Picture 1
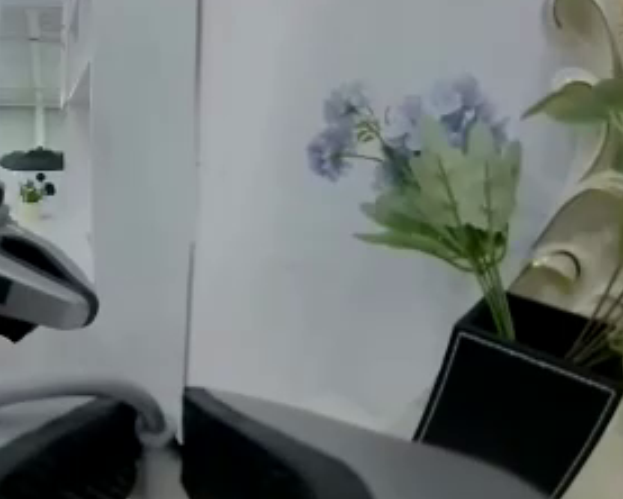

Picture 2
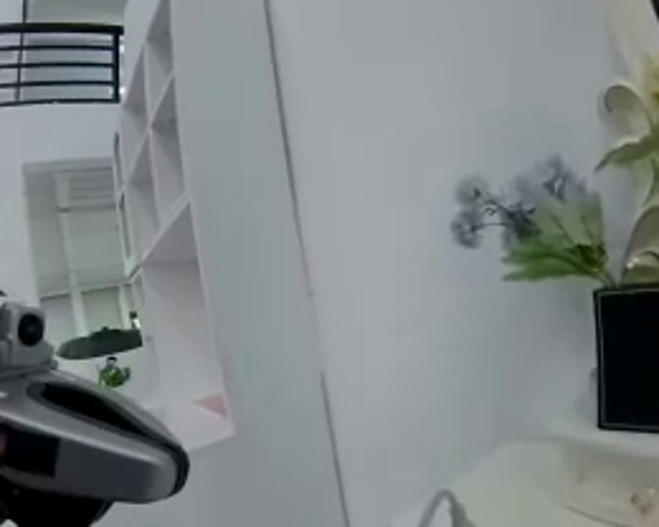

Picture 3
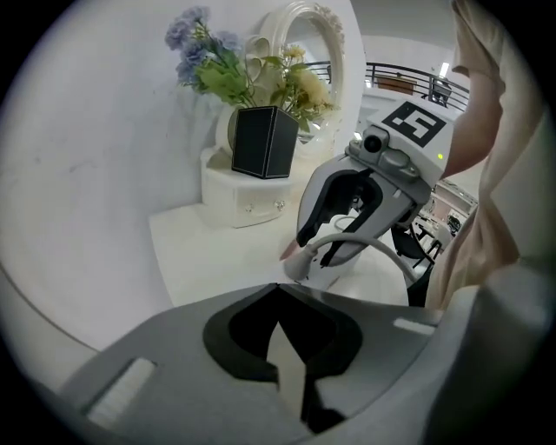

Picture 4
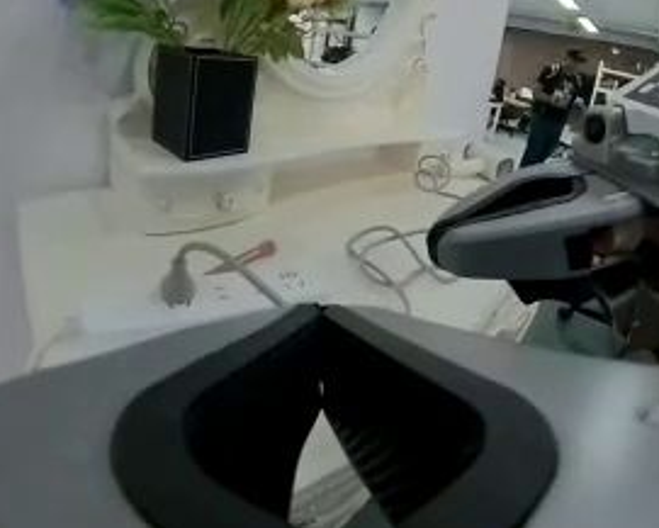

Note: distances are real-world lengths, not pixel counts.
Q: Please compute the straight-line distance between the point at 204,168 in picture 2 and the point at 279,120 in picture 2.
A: About 25.0 cm
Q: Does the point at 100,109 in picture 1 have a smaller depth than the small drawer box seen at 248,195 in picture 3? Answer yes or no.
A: No
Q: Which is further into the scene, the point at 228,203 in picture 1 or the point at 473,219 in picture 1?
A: The point at 228,203 in picture 1
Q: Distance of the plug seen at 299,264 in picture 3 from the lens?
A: About 12.6 cm
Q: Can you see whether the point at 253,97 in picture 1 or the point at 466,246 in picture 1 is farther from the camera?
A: The point at 253,97 in picture 1
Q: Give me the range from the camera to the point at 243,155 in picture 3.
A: About 22.3 cm
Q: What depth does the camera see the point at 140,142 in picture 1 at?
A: About 65.7 cm
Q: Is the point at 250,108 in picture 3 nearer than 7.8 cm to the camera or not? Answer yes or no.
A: No
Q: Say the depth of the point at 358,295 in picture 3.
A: About 15.8 cm
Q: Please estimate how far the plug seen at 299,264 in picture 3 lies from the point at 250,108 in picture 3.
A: About 25.4 cm
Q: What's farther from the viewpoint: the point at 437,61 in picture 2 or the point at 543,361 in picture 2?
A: The point at 437,61 in picture 2
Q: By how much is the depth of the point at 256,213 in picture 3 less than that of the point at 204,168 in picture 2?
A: 59.1 cm
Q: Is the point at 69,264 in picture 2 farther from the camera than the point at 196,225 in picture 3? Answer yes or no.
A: Yes
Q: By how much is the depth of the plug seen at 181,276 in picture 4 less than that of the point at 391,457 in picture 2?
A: 44.4 cm
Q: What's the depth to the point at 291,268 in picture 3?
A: About 13.9 cm
